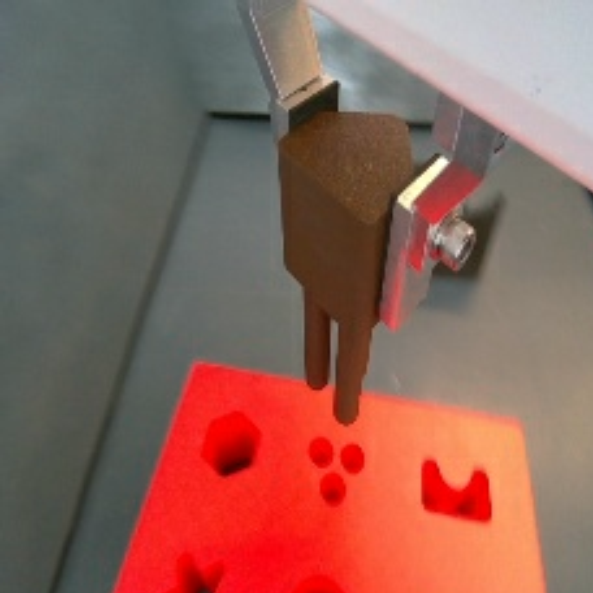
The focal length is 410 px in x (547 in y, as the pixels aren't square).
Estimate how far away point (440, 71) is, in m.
0.077
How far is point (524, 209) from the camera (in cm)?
48.1
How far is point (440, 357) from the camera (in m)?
0.366
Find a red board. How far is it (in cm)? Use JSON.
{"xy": [412, 526], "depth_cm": 23.8}
